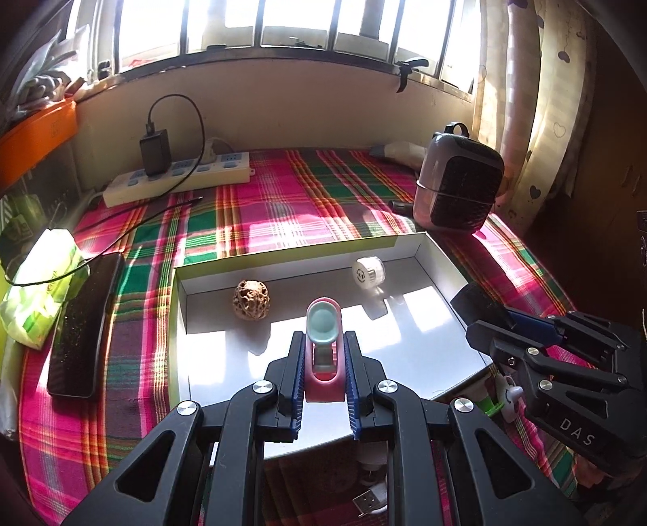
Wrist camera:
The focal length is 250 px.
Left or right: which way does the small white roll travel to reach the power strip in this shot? Left
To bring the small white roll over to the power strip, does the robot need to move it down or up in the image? Up
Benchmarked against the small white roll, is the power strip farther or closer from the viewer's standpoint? Farther
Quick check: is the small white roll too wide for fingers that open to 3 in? Nope
